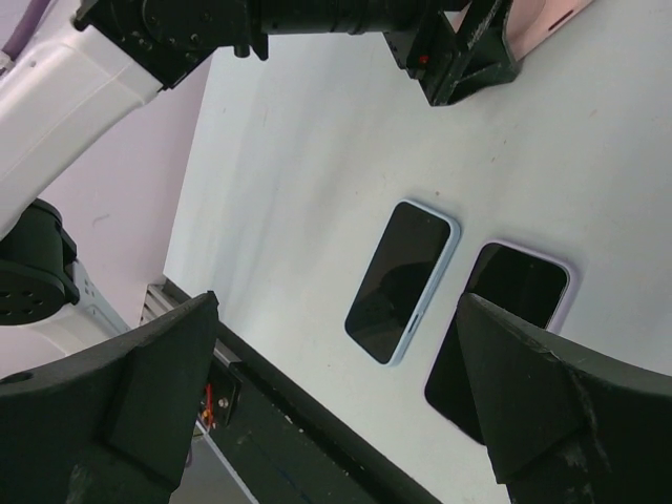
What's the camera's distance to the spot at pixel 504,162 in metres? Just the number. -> 0.331
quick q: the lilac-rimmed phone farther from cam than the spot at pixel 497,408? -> yep
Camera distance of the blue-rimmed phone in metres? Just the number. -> 0.377
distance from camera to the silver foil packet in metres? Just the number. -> not in this picture
